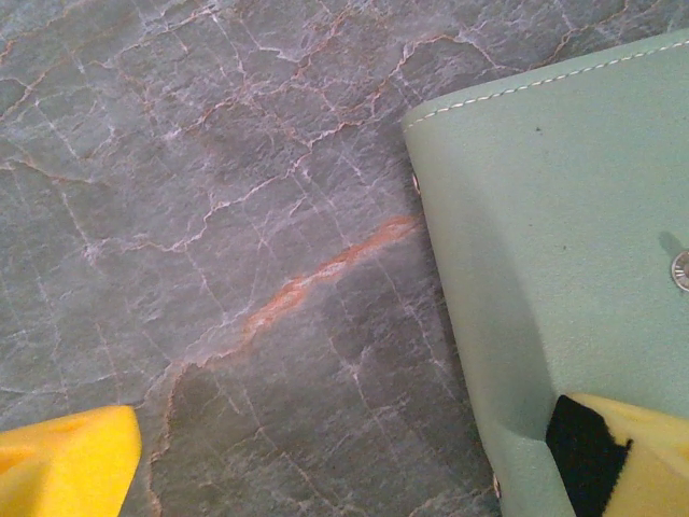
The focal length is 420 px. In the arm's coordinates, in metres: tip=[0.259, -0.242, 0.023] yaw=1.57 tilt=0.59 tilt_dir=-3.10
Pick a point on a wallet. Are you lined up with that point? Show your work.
Wallet: at (551, 169)
Going straight down, the gripper lands at: (347, 404)
Gap right in the image ≈ 0.046 m
Gap up in the image ≈ 0.052 m
Image right, in the arm's axes = (cos(yaw), sin(yaw)) = (cos(1.57), sin(1.57)) = (0.001, 1.000)
Image up, in the arm's axes = (-sin(yaw), cos(yaw)) = (-1.000, 0.001)
Move = gap right * image right + gap up * image up = 0.046 * (0.001, 1.000) + 0.052 * (-1.000, 0.001) = (-0.052, 0.046) m
Goal = tip + move = (0.259, -0.242) + (-0.052, 0.046) = (0.207, -0.196) m
Distance to move = sqrt((-0.052)^2 + 0.046^2) = 0.069 m
Lined up (within 0.02 m)? 0.069 >= 0.02, so no
